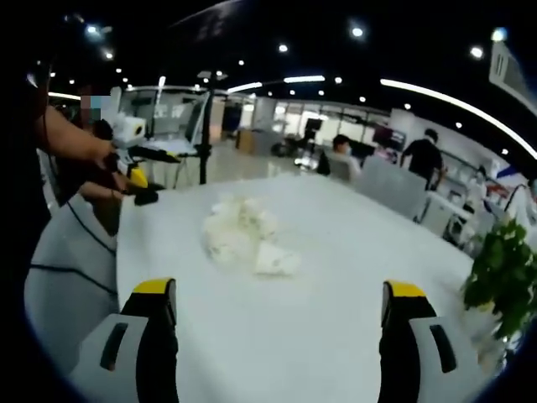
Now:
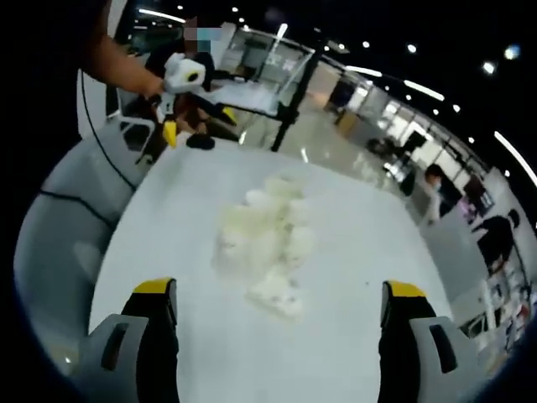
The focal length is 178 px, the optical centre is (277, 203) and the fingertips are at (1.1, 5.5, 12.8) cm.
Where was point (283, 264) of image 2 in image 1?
[265, 240]
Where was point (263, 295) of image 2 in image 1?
[265, 263]
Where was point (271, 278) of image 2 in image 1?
[265, 249]
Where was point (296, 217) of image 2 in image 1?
[254, 209]
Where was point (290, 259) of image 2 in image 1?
[267, 235]
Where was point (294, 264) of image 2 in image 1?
[272, 238]
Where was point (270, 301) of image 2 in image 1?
[272, 267]
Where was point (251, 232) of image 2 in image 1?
[231, 229]
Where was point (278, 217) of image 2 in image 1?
[242, 217]
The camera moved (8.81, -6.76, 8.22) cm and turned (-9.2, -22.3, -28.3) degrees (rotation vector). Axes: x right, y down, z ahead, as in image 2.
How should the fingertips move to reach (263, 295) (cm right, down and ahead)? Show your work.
Match in image 1: (265, 263)
Lens distortion: too large to triangulate
Depth ≈ 25.3 cm
Right of the camera ≈ -2.2 cm
Down from the camera ≈ 14.4 cm
Offset = (right, down, depth) - fingertips = (-2.2, 14.4, 25.3) - (1.1, 5.5, 12.8) = (-3.3, 8.9, 12.5) cm
Would the fingertips close on that exact spot? no
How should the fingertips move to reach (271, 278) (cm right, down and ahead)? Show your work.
Match in image 1: (265, 249)
Lens distortion: small
With the camera's turn undone = (265, 249) rotated by (9.2, 22.3, 28.3) degrees = (319, 227)
Disparity in y = 227 - 278 = -51 px
Pixels from centre = 227 - 203 = 24 px
Depth = (focal length * move down - pixels from centre * move ahead) / disparity = (178 * (-6.76) - 24 * 8.22) / (-51) = (-1203.28 - 197.28) / (-51) = -1400.56 / (-51) = 27.5 cm
Right of the camera ≈ -1.0 cm
Down from the camera ≈ 12.3 cm
Offset = (right, down, depth) - fingertips = (-1.0, 12.3, 27.5) - (1.1, 5.5, 12.8) = (-2.1, 6.8, 14.7) cm
Would the fingertips close on that exact spot? no
